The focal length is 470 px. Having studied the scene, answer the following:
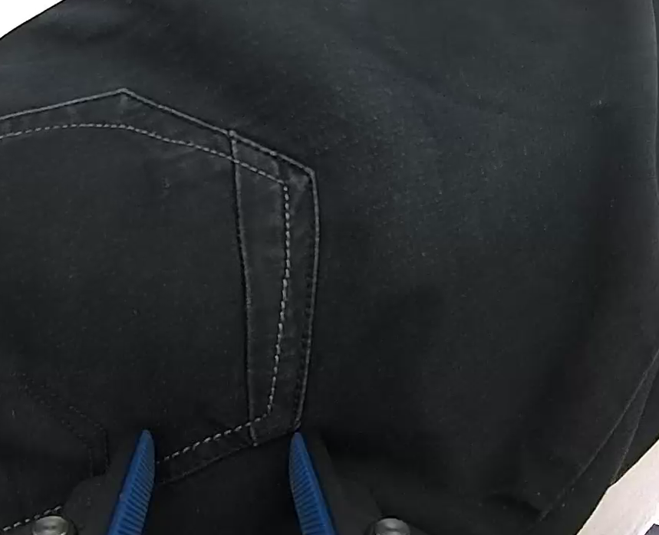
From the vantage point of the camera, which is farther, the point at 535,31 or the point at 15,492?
the point at 535,31

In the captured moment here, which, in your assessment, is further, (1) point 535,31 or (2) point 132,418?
(1) point 535,31

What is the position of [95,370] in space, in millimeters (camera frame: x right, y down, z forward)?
(-59, 26, 107)

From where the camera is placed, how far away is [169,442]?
0.110m

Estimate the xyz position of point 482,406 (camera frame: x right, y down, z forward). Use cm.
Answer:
(4.3, 3.6, 11.9)

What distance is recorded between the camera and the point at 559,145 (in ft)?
0.456

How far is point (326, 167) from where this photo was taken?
12.6cm

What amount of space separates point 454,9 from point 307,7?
0.174 ft

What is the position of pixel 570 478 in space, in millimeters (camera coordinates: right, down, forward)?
(73, 57, 114)

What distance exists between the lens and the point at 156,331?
11.2 cm

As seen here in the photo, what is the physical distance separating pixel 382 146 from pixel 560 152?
0.062 metres

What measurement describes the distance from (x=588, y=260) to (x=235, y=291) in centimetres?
10.8

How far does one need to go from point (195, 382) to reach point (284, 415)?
24 millimetres

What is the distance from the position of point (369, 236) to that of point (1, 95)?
121 mm

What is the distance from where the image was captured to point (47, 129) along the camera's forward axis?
11.4 centimetres

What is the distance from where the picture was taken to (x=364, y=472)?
0.387 feet

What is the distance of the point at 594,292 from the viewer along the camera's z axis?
0.131 metres

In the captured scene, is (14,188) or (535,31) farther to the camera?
(535,31)

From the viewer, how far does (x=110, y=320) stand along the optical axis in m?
0.109

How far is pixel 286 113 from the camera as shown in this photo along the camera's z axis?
0.421 ft

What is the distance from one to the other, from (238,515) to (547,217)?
12.1cm
